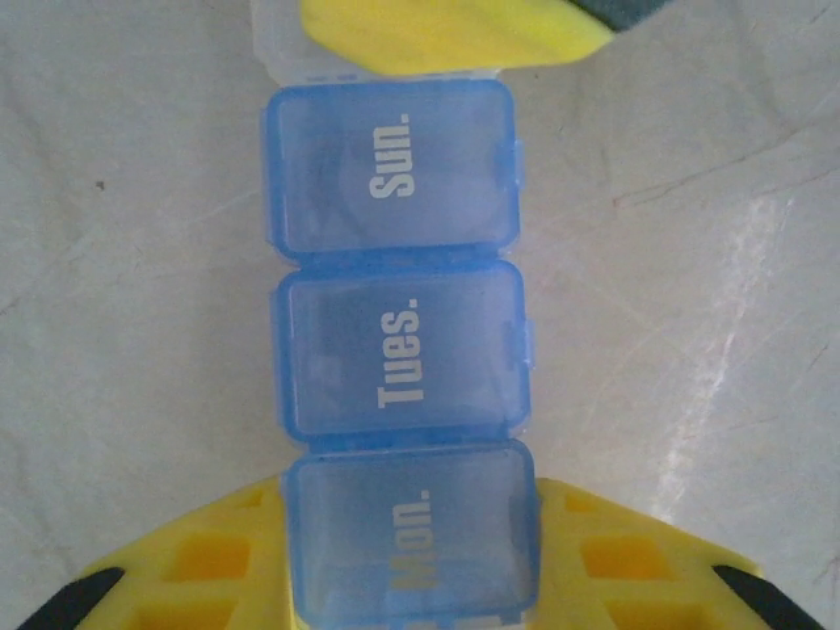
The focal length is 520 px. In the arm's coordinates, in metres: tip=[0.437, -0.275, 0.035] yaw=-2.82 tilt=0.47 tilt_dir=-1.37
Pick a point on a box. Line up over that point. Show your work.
Box: pixel (394, 355)
Going straight down, the gripper lands at: (417, 511)
Gap right in the image ≈ -0.004 m
Gap up in the image ≈ 0.029 m
Image right, in the arm's axes = (cos(yaw), sin(yaw)) = (cos(-2.82), sin(-2.82)) = (-0.949, -0.316)
Image up, in the arm's axes = (-sin(yaw), cos(yaw)) = (0.316, -0.949)
Move = gap right × image right + gap up × image up = -0.004 × (-0.949, -0.316) + 0.029 × (0.316, -0.949) = (0.013, -0.026) m
New position = tip + move = (0.437, -0.275) + (0.013, -0.026) = (0.450, -0.301) m
Length of the move = √(0.013² + (-0.026)²) = 0.029 m
Lined up to begin with (within 0.02 m)? 0.029 ≥ 0.02, so no
